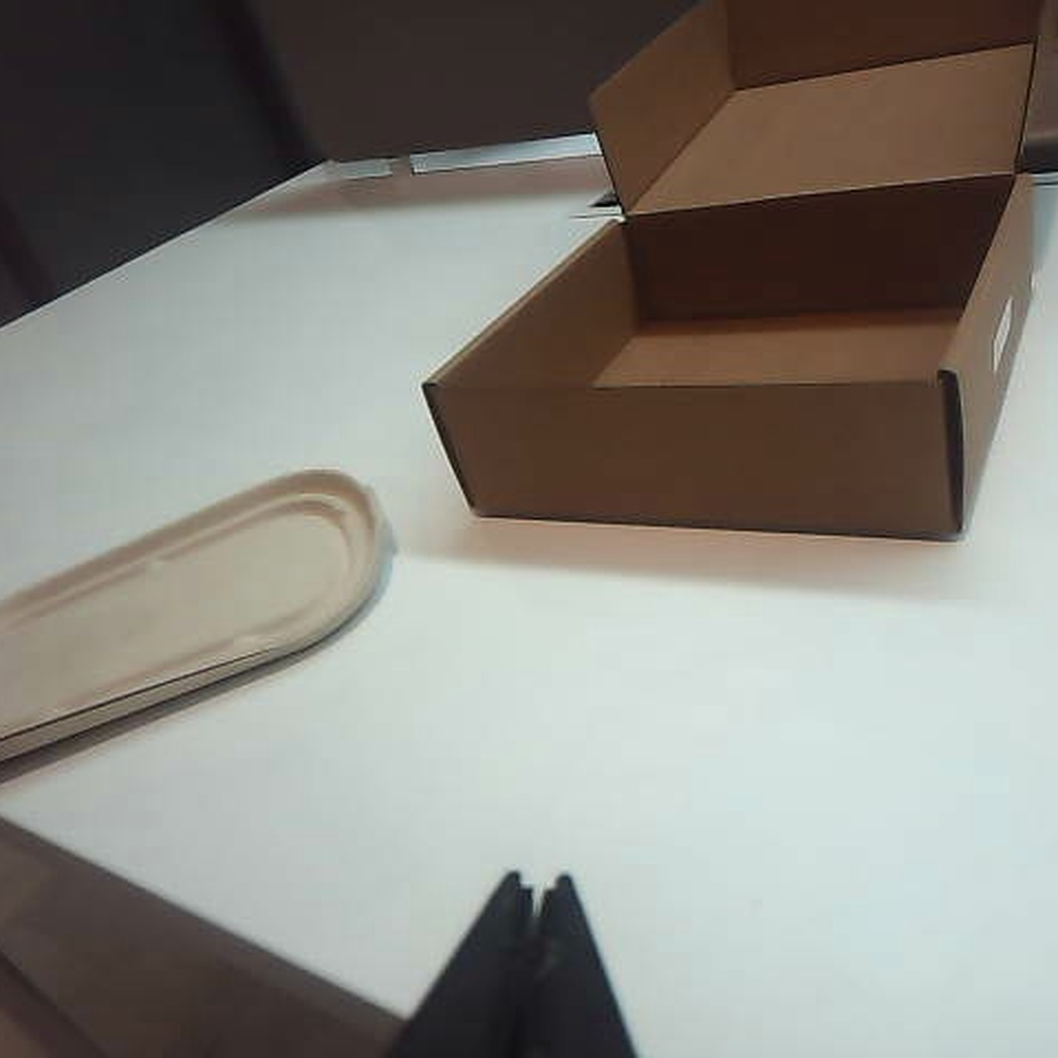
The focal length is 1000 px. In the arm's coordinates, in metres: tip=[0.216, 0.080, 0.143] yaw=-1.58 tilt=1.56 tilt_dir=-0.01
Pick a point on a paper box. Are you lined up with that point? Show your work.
Paper box: pixel (765, 364)
Spot straight below the gripper: below the picture
Offset right in the picture ≈ 0.039 m
Offset up in the picture ≈ 0.388 m
Picture right, in the arm's axes = (cos(yaw), sin(yaw)) = (cos(-1.58), sin(-1.58)) = (-0.009, -1.000)
Picture up, in the arm's axes = (-sin(yaw), cos(yaw)) = (1.000, -0.009)
Move = offset right × picture right + offset up × picture up = 0.039 × (-0.009, -1.000) + 0.388 × (1.000, -0.009) = (0.388, -0.042) m
Goal = tip + move = (0.216, 0.080) + (0.388, -0.042) = (0.604, 0.038) m
Distance to move = √(0.388² + (-0.042)²) = 0.390 m
Lined up (within 0.02 m)? 0.390 ≥ 0.02, so no
